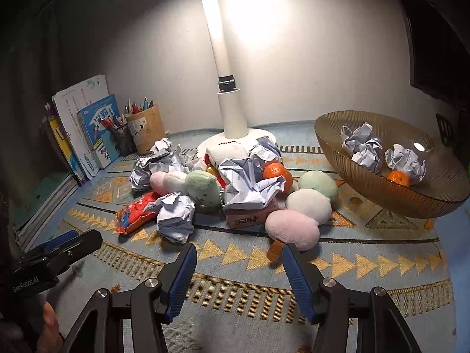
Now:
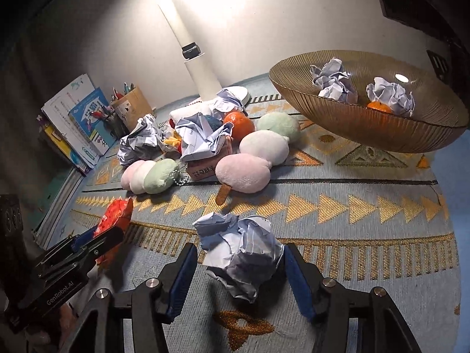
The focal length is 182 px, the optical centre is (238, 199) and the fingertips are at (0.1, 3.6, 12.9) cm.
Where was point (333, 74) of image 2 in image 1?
[367, 141]
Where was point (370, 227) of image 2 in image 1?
[393, 280]
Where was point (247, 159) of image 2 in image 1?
[301, 218]
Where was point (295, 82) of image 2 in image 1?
[332, 141]
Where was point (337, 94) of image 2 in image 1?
[370, 162]
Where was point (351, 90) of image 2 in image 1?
[380, 158]
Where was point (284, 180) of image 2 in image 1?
[326, 239]
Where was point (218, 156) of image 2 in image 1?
[266, 208]
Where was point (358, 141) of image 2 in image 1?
[381, 206]
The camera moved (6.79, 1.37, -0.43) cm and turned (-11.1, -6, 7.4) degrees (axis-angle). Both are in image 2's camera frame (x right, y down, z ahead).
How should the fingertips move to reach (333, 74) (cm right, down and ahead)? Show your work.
Same point in image 1: (367, 141)
Lens distortion: too large to triangulate
Depth ≈ 17.9 cm
Right of the camera ≈ 13.0 cm
Down from the camera ≈ -17.2 cm
From the fingertips = (right, down, depth) − fingertips = (13.0, -17.2, 17.9) − (0.1, 3.6, 12.9) = (12.9, -20.8, 5.0) cm
If I closed now, would that point be between the fingertips? no
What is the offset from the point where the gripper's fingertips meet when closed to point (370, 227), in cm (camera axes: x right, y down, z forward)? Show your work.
Same point in image 1: (393, 280)
Lens distortion: too large to triangulate
Depth ≈ 11.2 cm
Right of the camera ≈ 10.2 cm
Down from the camera ≈ 2.2 cm
From the fingertips = (right, down, depth) − fingertips = (10.2, 2.2, 11.2) − (0.1, 3.6, 12.9) = (10.1, -1.4, -1.7) cm
If I closed now, would that point be between the fingertips? no
